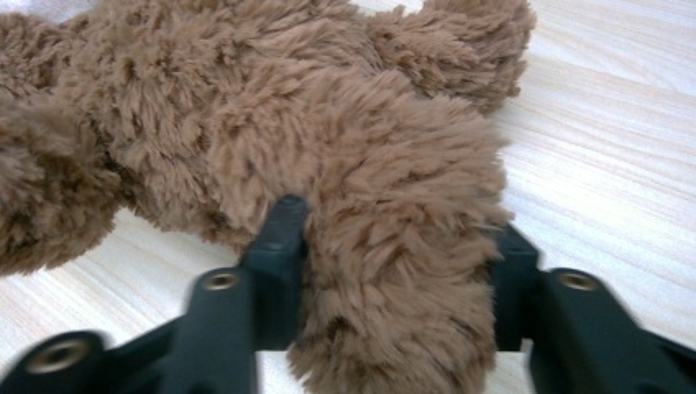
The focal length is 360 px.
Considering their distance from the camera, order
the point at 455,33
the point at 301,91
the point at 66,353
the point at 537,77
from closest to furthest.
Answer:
the point at 66,353 → the point at 301,91 → the point at 455,33 → the point at 537,77

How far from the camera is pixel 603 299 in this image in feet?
0.204

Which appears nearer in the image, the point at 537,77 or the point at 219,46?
the point at 219,46

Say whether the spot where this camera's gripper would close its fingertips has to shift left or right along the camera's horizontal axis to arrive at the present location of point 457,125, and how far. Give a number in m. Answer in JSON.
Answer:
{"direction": "right", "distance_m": 0.020}

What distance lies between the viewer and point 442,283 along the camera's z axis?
0.255 feet

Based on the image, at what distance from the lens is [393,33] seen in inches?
6.43

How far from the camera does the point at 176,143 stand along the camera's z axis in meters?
0.121

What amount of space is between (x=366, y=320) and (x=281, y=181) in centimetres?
4.3

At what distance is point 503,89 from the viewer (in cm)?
18.2

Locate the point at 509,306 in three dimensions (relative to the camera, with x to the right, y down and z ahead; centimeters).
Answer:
(3.4, 2.3, 7.5)

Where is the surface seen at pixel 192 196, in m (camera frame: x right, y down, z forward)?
(-0.055, 0.000, 0.127)

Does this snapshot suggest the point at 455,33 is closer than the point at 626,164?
Yes

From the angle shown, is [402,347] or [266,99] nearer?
[402,347]

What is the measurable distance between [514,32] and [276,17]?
11.1 cm

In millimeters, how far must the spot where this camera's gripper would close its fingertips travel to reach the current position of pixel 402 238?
32

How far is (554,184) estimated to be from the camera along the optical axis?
0.193 m

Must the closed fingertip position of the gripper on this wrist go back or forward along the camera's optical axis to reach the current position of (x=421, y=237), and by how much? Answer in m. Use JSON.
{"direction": "back", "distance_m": 0.032}

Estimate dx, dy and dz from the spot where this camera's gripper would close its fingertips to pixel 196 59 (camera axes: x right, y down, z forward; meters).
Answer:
(-0.060, -0.053, 0.008)

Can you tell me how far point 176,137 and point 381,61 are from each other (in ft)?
0.313

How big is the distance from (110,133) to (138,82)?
0.024 meters

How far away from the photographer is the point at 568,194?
190 millimetres

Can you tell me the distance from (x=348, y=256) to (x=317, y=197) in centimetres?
1.8

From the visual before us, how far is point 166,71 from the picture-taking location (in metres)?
0.123

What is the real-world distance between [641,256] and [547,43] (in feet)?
0.469

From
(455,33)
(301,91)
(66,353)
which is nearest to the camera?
(66,353)

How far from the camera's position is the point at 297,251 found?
0.250ft

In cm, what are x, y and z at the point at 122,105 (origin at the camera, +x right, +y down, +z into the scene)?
(-8.1, -3.3, 12.8)
